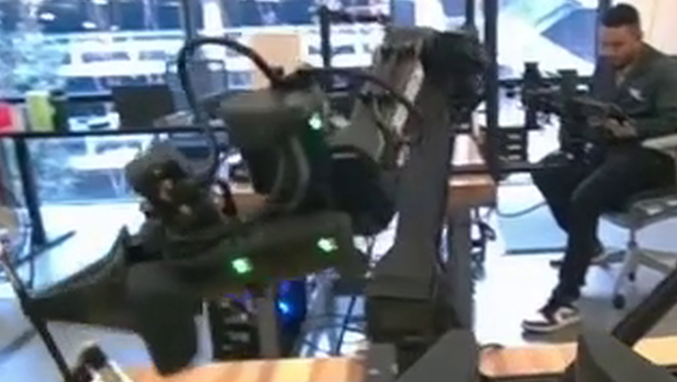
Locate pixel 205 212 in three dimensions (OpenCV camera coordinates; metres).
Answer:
(-0.082, 0.015, 0.467)

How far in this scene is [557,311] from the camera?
9.052 ft

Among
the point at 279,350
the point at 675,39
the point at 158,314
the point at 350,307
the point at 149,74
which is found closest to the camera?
the point at 158,314

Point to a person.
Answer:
(619,152)

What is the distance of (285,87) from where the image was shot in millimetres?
489

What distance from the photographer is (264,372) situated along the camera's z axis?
0.843 metres

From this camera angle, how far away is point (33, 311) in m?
0.486

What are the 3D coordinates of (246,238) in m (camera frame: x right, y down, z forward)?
(-0.058, 0.032, 0.476)

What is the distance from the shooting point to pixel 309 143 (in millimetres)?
470

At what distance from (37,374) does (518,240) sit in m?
2.270

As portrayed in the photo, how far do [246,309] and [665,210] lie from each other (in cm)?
165.5

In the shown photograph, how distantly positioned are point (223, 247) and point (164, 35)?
4221 millimetres

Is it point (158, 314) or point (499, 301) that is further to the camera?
point (499, 301)

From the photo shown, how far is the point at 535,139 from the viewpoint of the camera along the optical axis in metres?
2.525

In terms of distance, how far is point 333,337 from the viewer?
262.0cm

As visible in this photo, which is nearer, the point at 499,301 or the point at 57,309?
the point at 57,309

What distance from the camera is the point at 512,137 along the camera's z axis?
2.624m

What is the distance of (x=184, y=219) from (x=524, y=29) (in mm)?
4037
